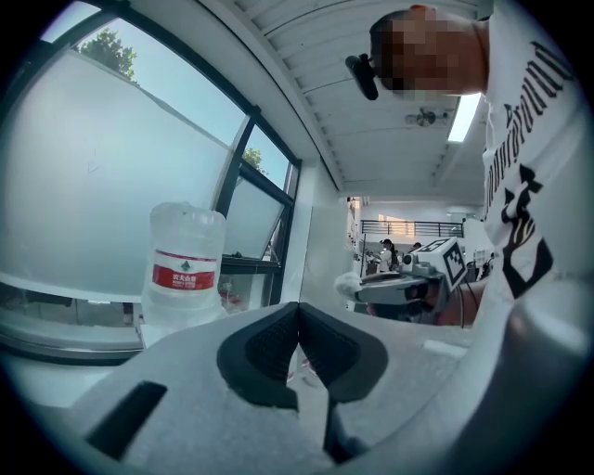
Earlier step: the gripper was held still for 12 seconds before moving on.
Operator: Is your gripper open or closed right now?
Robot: Your gripper looks closed, with the tips of its two fingers meeting.
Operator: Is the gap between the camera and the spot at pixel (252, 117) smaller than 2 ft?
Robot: No
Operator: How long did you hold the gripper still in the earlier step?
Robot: The gripper was held still for 12 seconds.
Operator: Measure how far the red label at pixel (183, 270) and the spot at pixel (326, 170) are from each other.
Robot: Best guess: 7.5 ft.
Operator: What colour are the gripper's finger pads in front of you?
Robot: The finger pads are black.
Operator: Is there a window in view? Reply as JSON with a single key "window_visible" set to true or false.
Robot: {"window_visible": true}
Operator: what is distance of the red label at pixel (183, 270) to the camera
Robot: Approximately 1.1 ft.
